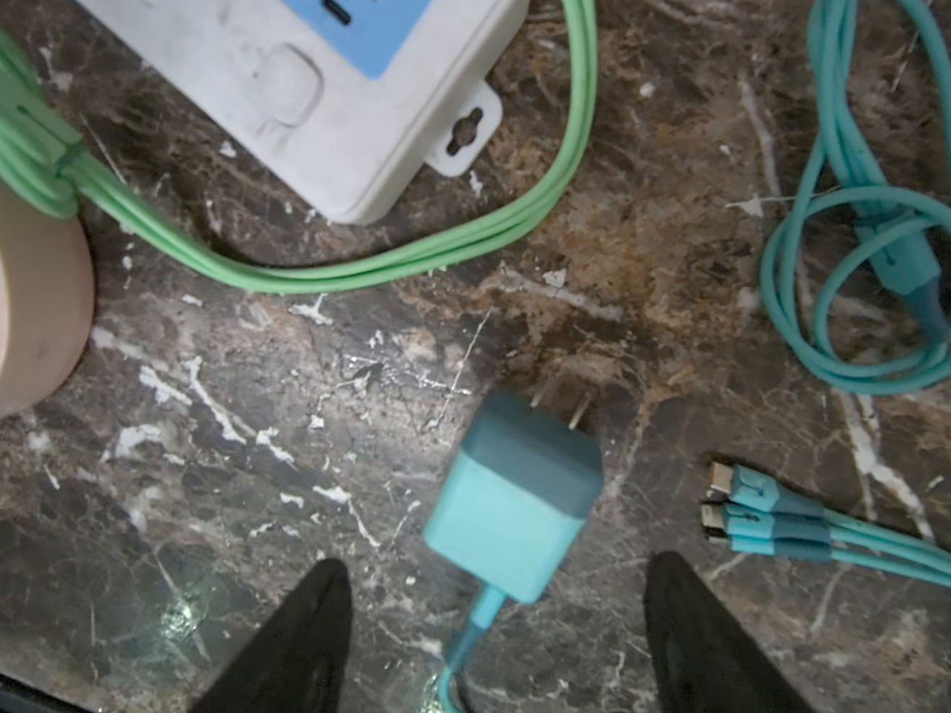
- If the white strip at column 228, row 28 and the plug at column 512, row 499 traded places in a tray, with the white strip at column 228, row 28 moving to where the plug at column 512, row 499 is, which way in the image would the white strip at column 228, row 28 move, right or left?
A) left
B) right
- B)
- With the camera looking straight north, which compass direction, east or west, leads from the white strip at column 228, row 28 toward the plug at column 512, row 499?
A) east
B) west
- A)
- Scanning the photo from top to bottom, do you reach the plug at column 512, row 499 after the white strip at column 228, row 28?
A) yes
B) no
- A)
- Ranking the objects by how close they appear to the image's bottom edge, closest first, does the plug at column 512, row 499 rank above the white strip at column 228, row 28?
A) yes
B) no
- A)
